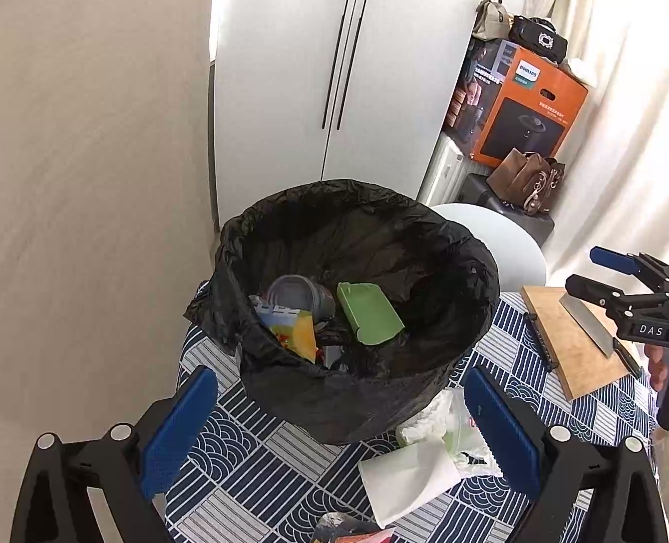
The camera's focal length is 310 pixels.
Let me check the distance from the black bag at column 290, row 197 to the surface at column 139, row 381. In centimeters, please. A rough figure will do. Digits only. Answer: 57
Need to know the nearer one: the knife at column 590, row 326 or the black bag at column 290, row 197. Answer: black bag
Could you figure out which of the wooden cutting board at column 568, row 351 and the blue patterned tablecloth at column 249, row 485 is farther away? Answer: wooden cutting board
